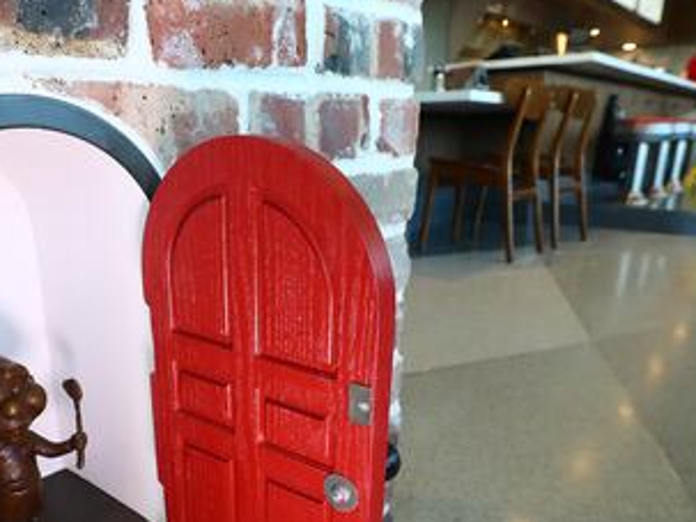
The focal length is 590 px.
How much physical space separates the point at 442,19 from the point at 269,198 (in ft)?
18.7

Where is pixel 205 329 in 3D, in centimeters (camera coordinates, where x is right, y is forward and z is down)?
(-14, 57, 7)

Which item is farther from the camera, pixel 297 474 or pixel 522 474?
pixel 522 474

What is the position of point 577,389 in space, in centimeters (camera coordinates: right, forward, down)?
(68, 184, 40)

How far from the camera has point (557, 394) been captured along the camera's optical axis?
1.80 metres

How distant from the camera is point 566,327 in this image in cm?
241

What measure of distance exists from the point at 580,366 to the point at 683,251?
216 centimetres

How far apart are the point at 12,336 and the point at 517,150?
3527 millimetres

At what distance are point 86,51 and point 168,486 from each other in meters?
0.46

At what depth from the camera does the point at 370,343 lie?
0.47 m

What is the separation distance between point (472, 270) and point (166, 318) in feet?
9.11

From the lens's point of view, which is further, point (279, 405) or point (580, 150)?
point (580, 150)

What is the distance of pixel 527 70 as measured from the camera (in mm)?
4161

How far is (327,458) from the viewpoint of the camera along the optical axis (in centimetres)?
51

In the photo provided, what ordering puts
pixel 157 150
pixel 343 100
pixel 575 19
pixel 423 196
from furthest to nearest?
pixel 575 19 → pixel 423 196 → pixel 343 100 → pixel 157 150

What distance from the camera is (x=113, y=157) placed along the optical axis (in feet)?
1.87

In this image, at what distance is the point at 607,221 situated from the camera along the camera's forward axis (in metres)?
4.64

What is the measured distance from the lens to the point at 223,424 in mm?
580

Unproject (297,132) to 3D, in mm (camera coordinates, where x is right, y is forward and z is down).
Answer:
(-66, 741, -151)

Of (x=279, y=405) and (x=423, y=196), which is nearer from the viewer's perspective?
(x=279, y=405)

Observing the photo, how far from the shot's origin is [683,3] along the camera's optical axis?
917cm

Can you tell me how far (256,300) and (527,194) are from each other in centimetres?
312

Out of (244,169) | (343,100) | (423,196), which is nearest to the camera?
(244,169)
